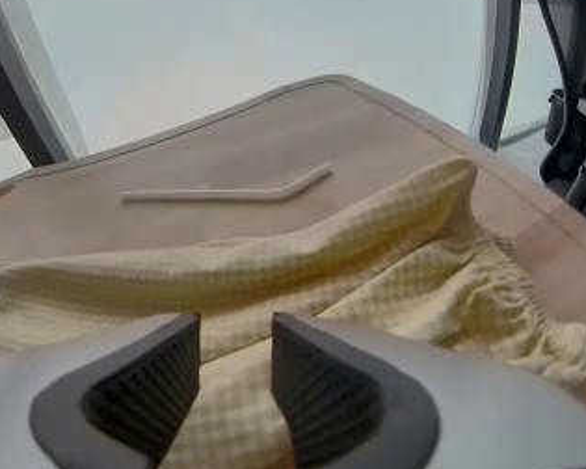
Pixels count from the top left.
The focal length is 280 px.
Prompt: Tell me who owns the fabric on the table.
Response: Can't tell from the photo.

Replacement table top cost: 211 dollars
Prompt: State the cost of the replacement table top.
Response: The replacement table top costs 211 dollars.

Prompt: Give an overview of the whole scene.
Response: A gripper with two dark, ridged fingers is positioned over a table with a brownish top. A yellow checked fabric with a gathered edge is spread in folds across it, and a thin, pale, bent stick-like object lies behind the fabric. Bright, pale surfaces and dark frame-like posts are visible beyond the table.

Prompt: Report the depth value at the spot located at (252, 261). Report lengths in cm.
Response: 15.9

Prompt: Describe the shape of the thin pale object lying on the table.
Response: Long and thin, bent near one end.

